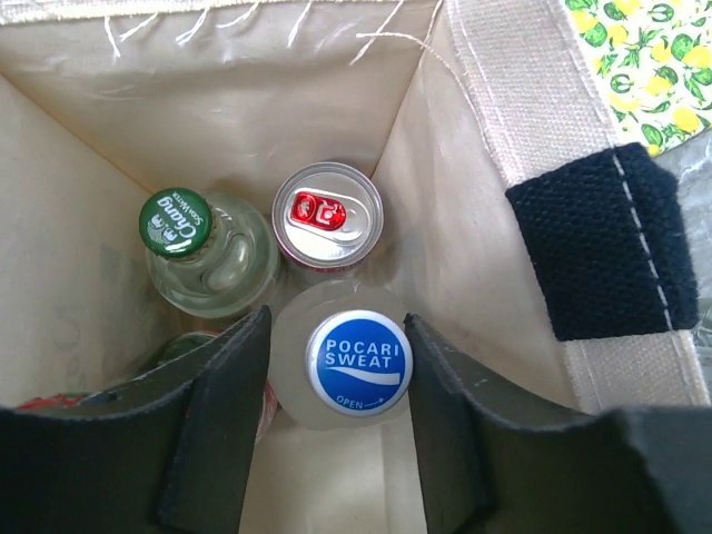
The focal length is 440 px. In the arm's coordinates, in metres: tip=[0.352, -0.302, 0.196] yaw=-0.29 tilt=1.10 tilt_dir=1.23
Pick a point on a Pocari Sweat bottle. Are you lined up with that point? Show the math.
Pocari Sweat bottle: pixel (358, 362)
Going straight down, the gripper lands at: (337, 321)
Offset right in the picture ≈ 0.004 m
Offset up in the picture ≈ -0.013 m
Picture right, in the arm's axes = (cos(yaw), sin(yaw)) = (cos(-0.29), sin(-0.29)) = (0.958, -0.286)
Picture up, in the arm's axes = (-sin(yaw), cos(yaw)) = (0.286, 0.958)
Move = offset right · picture right + offset up · picture up = 0.004 · (0.958, -0.286) + (-0.013) · (0.286, 0.958) = (0.000, -0.014) m
Target = tip + move = (0.352, -0.302) + (0.000, -0.014) = (0.352, -0.316) m
Distance to move = √(0.000² + (-0.014)²) = 0.014 m
Lined up (within 0.02 m)? 0.014 < 0.02, so yes
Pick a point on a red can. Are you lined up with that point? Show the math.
Red can: pixel (327, 216)
Going straight down, the gripper lands at: (337, 321)
Offset right in the picture ≈ -0.003 m
Offset up in the picture ≈ 0.052 m
Picture right, in the arm's axes = (cos(yaw), sin(yaw)) = (cos(-0.29), sin(-0.29)) = (0.958, -0.286)
Picture up, in the arm's axes = (-sin(yaw), cos(yaw)) = (0.286, 0.958)
Move = offset right · picture right + offset up · picture up = -0.003 · (0.958, -0.286) + 0.052 · (0.286, 0.958) = (0.012, 0.051) m
Target = tip + move = (0.352, -0.302) + (0.012, 0.051) = (0.364, -0.251) m
Distance to move = √(0.012² + 0.051²) = 0.052 m
Lined up (within 0.02 m)? 0.052 ≥ 0.02, so no
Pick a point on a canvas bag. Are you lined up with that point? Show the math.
Canvas bag: pixel (223, 99)
Going straight down, the gripper lands at: (337, 321)
Offset right in the picture ≈ -0.044 m
Offset up in the picture ≈ 0.078 m
Picture right, in the arm's axes = (cos(yaw), sin(yaw)) = (cos(-0.29), sin(-0.29)) = (0.958, -0.286)
Picture up, in the arm's axes = (-sin(yaw), cos(yaw)) = (0.286, 0.958)
Move = offset right · picture right + offset up · picture up = -0.044 · (0.958, -0.286) + 0.078 · (0.286, 0.958) = (-0.020, 0.087) m
Target = tip + move = (0.352, -0.302) + (-0.020, 0.087) = (0.332, -0.215) m
Distance to move = √((-0.020)² + 0.087²) = 0.089 m
Lined up (within 0.02 m)? 0.089 ≥ 0.02, so no
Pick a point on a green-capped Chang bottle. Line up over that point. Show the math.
Green-capped Chang bottle: pixel (178, 223)
Going straight down, the gripper lands at: (337, 321)
Offset right in the picture ≈ -0.058 m
Offset up in the picture ≈ 0.035 m
Picture right, in the arm's axes = (cos(yaw), sin(yaw)) = (cos(-0.29), sin(-0.29)) = (0.958, -0.286)
Picture up, in the arm's axes = (-sin(yaw), cos(yaw)) = (0.286, 0.958)
Move = offset right · picture right + offset up · picture up = -0.058 · (0.958, -0.286) + 0.035 · (0.286, 0.958) = (-0.046, 0.050) m
Target = tip + move = (0.352, -0.302) + (-0.046, 0.050) = (0.306, -0.252) m
Distance to move = √((-0.046)² + 0.050²) = 0.068 m
Lined up before moving (within 0.02 m)? 0.068 ≥ 0.02, so no
